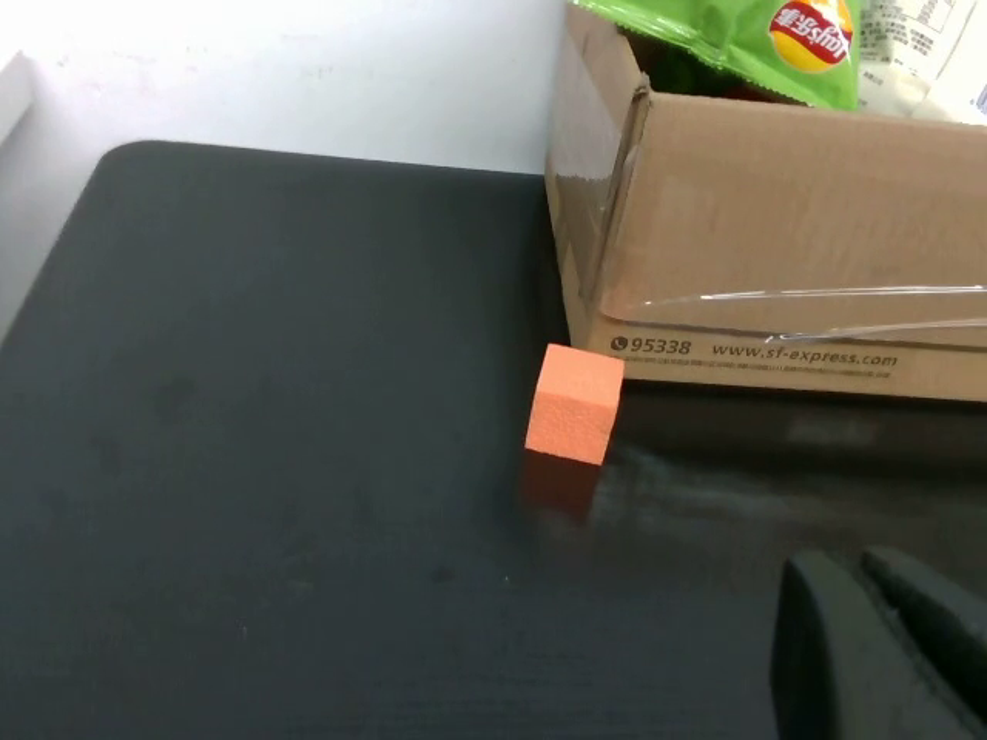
(1) Looking through the camera, how would the green bag at (793, 47) have to move, left/right, up/down and forward/back, to end up at the orange block at (577, 393)?
Solution: 3.4 inches left, 5.6 inches down, 0.3 inches forward.
(2) Is the orange block at (577, 393) narrow enough to fit between gripper fingers that open to 2 inches?
Solution: Yep.
